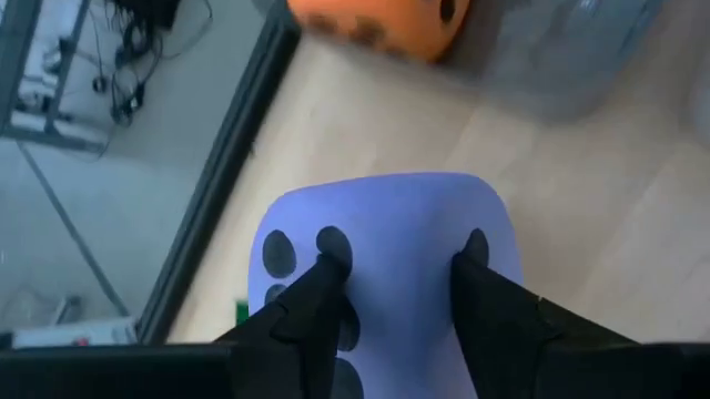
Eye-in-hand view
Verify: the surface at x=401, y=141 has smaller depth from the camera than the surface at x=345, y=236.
No

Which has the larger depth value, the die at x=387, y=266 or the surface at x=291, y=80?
surface at x=291, y=80

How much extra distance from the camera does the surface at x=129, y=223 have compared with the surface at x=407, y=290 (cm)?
181.2

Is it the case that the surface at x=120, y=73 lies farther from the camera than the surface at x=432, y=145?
Yes

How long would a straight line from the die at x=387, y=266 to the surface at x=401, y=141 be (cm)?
14.7

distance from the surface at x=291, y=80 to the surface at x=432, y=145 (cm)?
13.2

